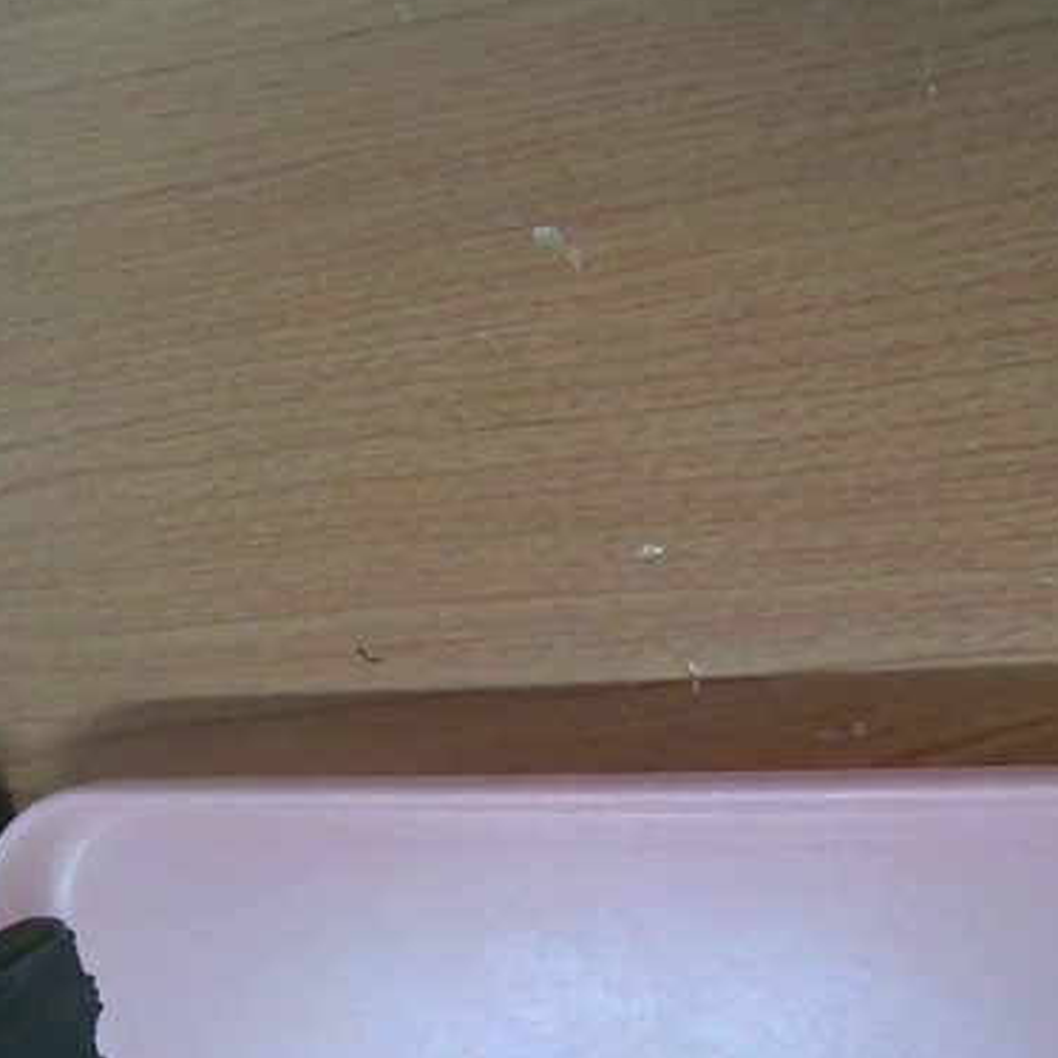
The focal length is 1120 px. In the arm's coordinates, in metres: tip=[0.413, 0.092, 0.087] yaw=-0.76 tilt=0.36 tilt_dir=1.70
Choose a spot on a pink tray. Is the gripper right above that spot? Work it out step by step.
Pink tray: pixel (801, 1031)
Spot straight below the gripper: (779, 733)
Offset right in the image ≈ 0.005 m
Offset up in the image ≈ -0.048 m
Image right, in the arm's axes = (cos(yaw), sin(yaw)) = (cos(-0.76), sin(-0.76)) = (0.725, -0.689)
Image up, in the arm's axes = (-sin(yaw), cos(yaw)) = (0.689, 0.725)
Move = offset right × image right + offset up × image up = 0.005 × (0.725, -0.689) + (-0.048) × (0.689, 0.725) = (-0.029, -0.038) m
New position = tip + move = (0.413, 0.092) + (-0.029, -0.038) = (0.384, 0.054) m
Distance to move = √((-0.029)² + (-0.038)²) = 0.048 m
Lined up (within 0.02 m)? 0.048 ≥ 0.02, so no
